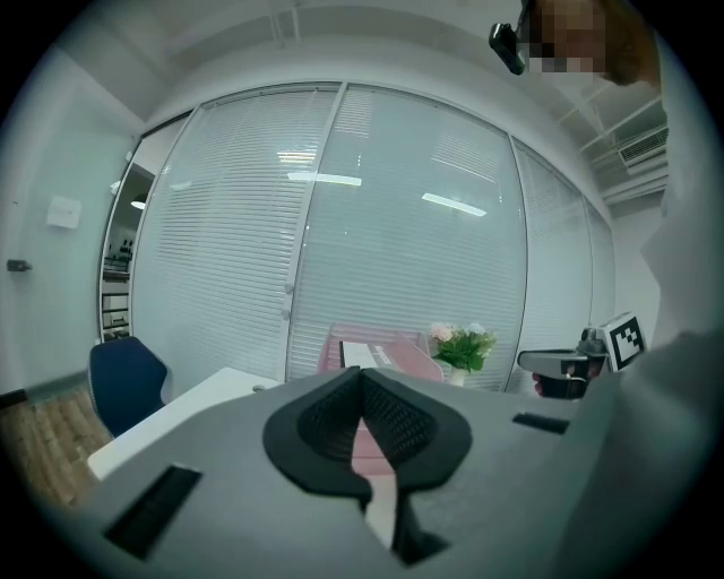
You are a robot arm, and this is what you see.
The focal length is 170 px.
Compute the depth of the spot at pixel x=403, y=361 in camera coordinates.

About 44.4 centimeters.

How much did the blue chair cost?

The photo can't tell me what the chair cost.

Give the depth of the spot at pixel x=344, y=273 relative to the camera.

About 63.0 centimeters.

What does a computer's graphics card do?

It processes and produces the images that are shown on the screen.

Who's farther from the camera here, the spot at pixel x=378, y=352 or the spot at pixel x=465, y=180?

The spot at pixel x=465, y=180.

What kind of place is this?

An office-like room with glass partitions

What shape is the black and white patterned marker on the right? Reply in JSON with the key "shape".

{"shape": "square"}

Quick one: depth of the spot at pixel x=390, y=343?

About 57.3 centimeters.

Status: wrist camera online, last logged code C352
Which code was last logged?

C352

